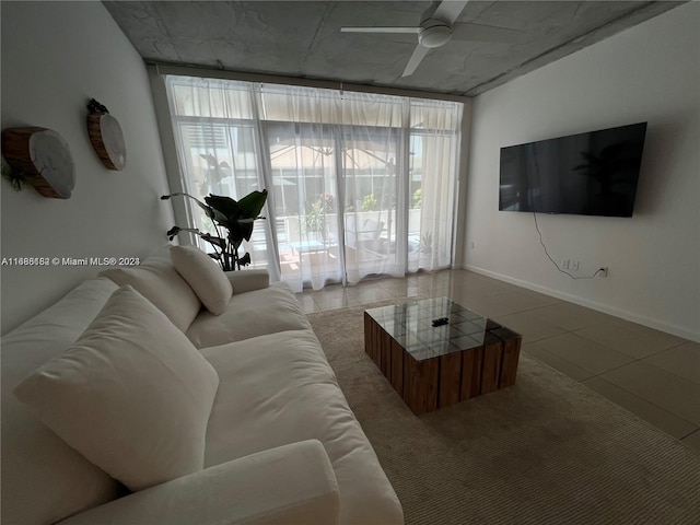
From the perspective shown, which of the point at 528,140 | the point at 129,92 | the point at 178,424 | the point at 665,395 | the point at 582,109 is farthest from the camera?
the point at 528,140

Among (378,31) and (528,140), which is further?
(528,140)

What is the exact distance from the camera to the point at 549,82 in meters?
2.92

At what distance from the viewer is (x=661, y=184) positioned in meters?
2.22

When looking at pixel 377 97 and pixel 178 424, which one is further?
pixel 377 97

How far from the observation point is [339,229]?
3.60 metres

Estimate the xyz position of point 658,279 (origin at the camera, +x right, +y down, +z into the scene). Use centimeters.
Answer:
(256, 14, 231)

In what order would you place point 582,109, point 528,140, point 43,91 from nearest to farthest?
point 43,91 < point 582,109 < point 528,140

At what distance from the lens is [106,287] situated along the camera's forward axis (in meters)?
1.25

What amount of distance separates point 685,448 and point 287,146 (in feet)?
12.1

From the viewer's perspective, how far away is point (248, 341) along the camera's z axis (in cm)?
139

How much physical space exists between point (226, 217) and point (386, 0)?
2.05 meters

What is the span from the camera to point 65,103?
1405mm

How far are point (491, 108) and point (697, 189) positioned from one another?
2254mm

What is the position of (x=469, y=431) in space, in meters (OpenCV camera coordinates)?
(0.60, 0.84, 1.40)

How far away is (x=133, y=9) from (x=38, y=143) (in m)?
1.56

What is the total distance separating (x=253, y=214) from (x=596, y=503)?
281cm

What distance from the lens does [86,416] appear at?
563 mm

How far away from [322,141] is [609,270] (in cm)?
323

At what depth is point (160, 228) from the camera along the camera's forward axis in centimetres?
261

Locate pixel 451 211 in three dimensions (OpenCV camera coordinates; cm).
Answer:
(152, -76, 419)

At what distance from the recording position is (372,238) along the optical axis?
378 centimetres

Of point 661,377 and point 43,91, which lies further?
point 661,377
